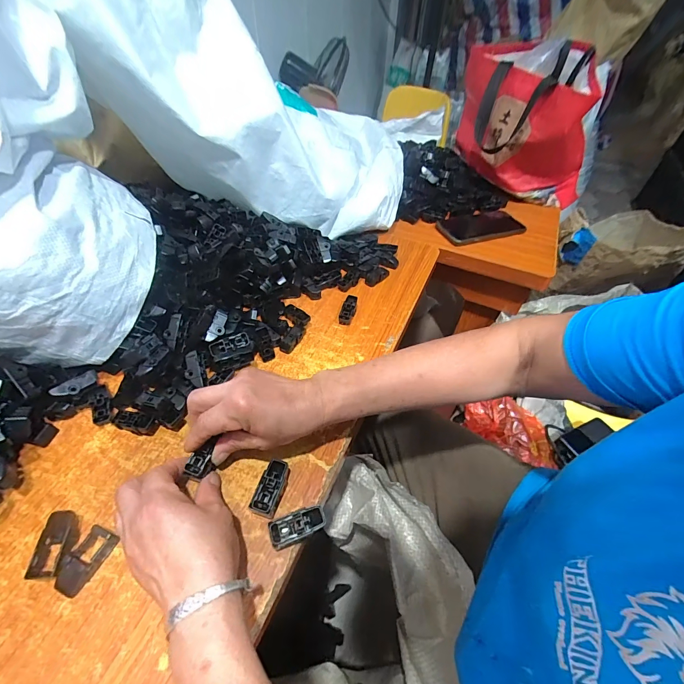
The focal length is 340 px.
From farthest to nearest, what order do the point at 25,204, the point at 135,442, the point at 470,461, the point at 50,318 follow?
the point at 470,461 → the point at 135,442 → the point at 50,318 → the point at 25,204

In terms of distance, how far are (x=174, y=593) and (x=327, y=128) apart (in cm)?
66.0

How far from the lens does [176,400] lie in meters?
0.385

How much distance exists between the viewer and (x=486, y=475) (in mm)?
460

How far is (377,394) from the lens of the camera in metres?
0.335

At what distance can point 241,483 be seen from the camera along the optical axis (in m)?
0.344

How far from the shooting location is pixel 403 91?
147.5cm

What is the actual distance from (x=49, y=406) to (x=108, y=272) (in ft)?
0.516

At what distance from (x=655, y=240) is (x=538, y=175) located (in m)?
0.436

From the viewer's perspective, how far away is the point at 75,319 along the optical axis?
1.150 feet

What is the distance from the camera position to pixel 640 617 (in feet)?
0.652

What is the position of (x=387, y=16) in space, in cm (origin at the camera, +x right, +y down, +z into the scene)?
(24.6, -174.4, 182.9)

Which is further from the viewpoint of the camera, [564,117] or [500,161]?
[500,161]

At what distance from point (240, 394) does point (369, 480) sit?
0.799 ft

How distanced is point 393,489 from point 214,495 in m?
0.233

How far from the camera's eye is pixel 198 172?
1.721ft

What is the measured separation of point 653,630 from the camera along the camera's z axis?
19.2cm

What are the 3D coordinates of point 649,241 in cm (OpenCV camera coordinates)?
(81.9, -26.7, 90.9)

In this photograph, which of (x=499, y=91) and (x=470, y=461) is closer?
(x=470, y=461)

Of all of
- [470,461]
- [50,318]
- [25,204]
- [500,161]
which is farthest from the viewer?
[500,161]

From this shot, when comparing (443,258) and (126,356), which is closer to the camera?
(126,356)

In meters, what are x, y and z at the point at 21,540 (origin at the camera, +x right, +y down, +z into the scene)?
(-0.287, 0.177, 0.306)

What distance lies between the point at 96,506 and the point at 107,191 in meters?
0.351
